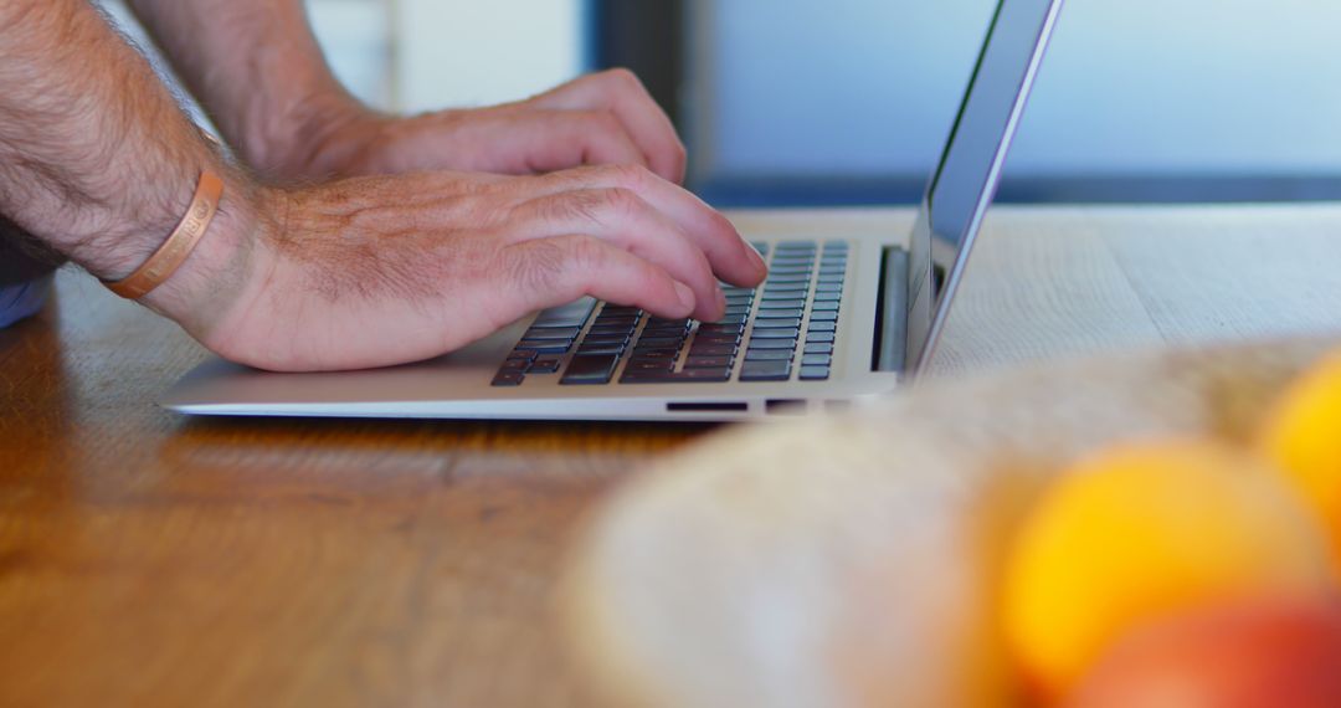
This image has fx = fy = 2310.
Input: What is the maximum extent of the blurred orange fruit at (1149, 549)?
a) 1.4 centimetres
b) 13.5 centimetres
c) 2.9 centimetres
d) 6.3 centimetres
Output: d)
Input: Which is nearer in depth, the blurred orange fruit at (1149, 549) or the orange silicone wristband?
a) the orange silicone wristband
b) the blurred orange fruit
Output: b)
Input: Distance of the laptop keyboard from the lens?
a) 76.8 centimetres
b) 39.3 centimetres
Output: a)
